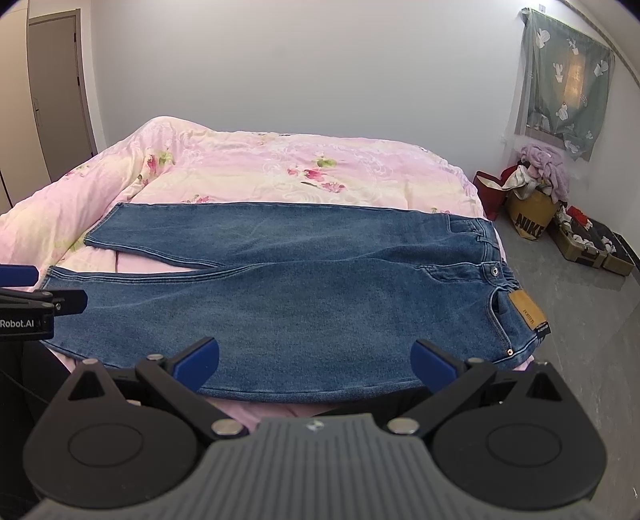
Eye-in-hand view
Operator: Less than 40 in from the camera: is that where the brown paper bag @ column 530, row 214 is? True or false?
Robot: False
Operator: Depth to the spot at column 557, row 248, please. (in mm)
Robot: Approximately 1655 mm.
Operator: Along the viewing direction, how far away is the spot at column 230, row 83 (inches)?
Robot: Depth: 72.0 in.
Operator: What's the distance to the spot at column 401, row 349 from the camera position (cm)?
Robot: Somewhere near 37.8 cm.
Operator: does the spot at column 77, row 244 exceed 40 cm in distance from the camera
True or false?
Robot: True
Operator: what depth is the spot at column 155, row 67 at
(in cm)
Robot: Estimated at 183.2 cm.
